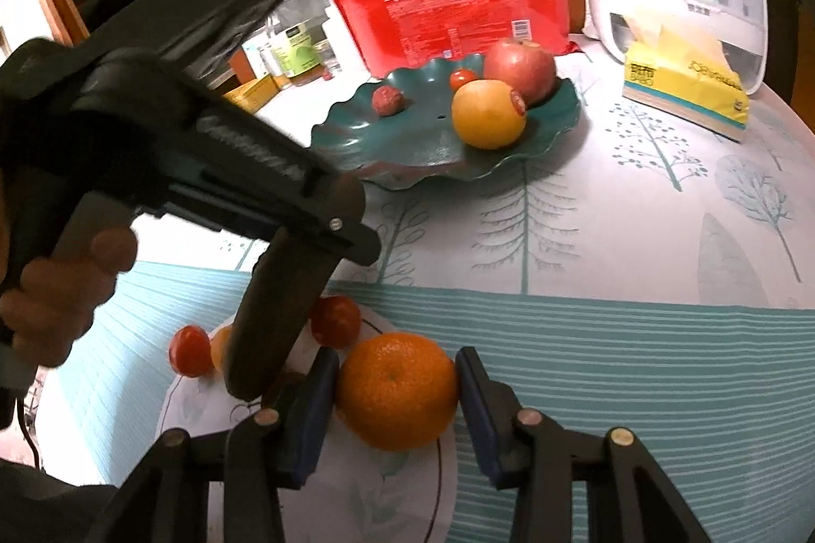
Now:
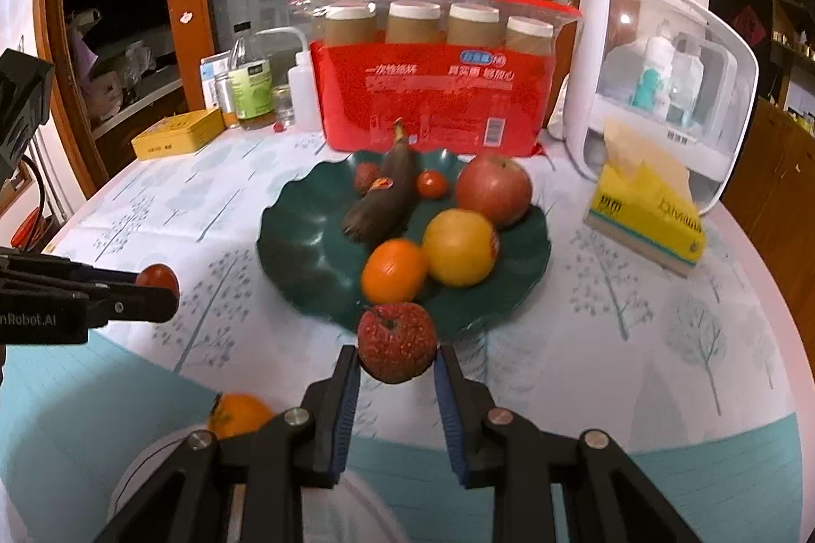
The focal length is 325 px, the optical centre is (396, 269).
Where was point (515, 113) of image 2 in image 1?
[536, 12]
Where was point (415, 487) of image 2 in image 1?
[451, 332]
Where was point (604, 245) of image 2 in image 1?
[646, 113]
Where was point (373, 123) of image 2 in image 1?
[406, 46]
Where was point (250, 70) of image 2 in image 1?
[288, 33]
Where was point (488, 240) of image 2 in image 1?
[509, 97]
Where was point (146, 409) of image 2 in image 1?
[209, 306]
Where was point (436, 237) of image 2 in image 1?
[458, 103]
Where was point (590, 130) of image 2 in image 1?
[613, 15]
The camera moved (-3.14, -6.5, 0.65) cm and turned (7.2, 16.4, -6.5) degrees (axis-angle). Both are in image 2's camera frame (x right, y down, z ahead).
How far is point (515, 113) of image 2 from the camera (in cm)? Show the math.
In image 1: (536, 12)
Lens distortion: too large to triangulate
Depth ~ 33.8 cm
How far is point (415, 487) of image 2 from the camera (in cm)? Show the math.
In image 1: (451, 332)
Lens distortion: too large to triangulate
Depth ~ 14.3 cm
